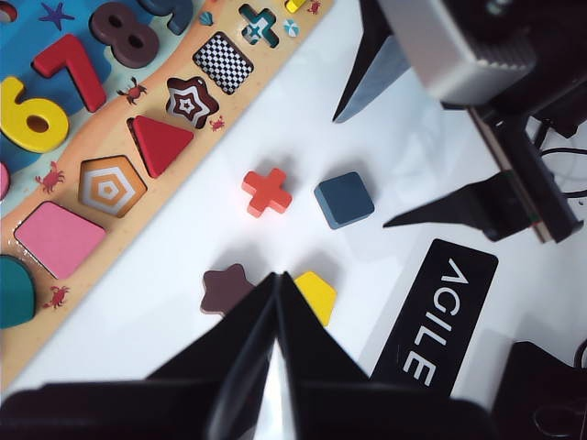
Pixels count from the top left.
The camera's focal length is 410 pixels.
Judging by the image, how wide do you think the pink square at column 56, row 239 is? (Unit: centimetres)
The real width of the pink square at column 56, row 239 is roughly 4.0cm.
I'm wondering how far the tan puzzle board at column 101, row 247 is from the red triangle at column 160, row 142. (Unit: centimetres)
The distance separating the red triangle at column 160, row 142 and the tan puzzle board at column 101, row 247 is roughly 8.1cm.
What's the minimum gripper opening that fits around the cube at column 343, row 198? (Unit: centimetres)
A grasp on the cube at column 343, row 198 requires a jaw opening of about 4.0cm.
